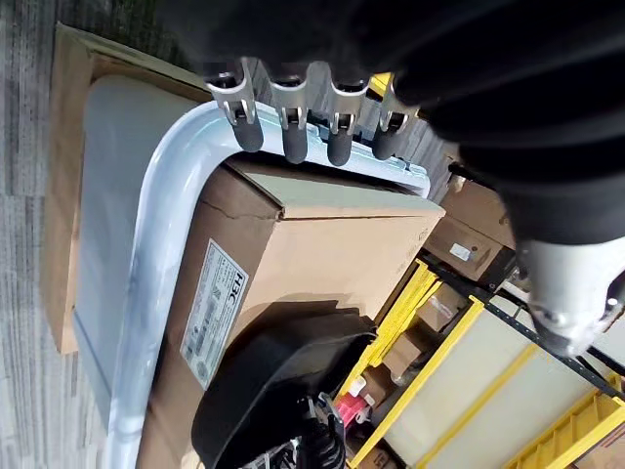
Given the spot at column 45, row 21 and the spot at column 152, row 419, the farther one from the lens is the spot at column 45, row 21.
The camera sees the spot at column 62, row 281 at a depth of 48.7 cm.
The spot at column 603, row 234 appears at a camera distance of 7.0 cm.
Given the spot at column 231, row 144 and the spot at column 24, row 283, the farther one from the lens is the spot at column 24, row 283.
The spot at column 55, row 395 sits 78.1 cm from the camera.
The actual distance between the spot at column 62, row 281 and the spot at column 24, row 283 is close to 16.7 cm.
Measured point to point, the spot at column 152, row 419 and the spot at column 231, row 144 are 29.5 cm apart.
